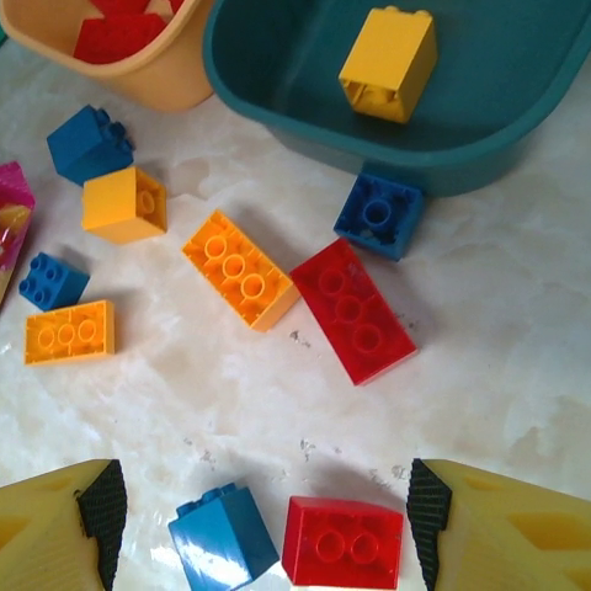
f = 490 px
Along the horizontal axis, is the blue lego at column 90, row 147 to the left of the gripper? (yes/no)

Yes

The blue lego at column 90, row 147 stays put; if you carried the small blue four-stud plastic brick at column 222, row 541 there, would you move it right or left across the image?

left

Getting the red lego at column 367, row 337 to the blue lego at column 90, row 147 means moving it which way on screen, right or left?

left

